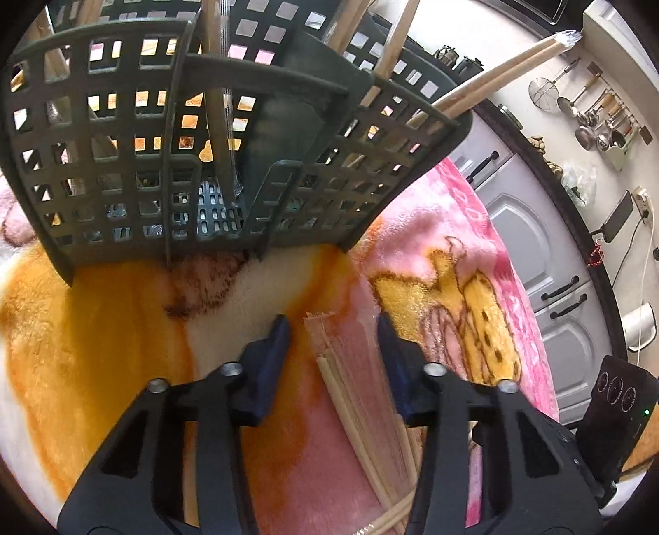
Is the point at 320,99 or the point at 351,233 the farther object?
the point at 351,233

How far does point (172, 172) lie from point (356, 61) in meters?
0.116

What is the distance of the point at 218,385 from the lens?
69 mm

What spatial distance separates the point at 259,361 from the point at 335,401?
1.96 inches

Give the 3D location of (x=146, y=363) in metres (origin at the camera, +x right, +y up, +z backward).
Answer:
(-0.076, -0.042, -0.079)

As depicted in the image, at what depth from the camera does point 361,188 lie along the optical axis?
4.67 inches

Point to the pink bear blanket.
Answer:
(95, 329)

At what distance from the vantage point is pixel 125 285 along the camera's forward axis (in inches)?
3.48

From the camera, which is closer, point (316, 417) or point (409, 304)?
point (316, 417)

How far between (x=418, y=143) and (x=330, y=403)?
0.127 meters

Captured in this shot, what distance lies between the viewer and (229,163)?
0.374ft

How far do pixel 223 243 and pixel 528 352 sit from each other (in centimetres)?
37.1

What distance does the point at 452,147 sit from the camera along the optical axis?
0.327ft

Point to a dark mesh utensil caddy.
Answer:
(198, 136)

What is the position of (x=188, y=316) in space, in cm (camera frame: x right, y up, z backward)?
(-6.2, -2.4, -9.8)

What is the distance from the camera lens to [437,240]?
9.13 inches

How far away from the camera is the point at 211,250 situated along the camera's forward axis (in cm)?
11.5

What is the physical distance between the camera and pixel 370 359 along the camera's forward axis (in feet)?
0.440

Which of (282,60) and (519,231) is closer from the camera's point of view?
(282,60)
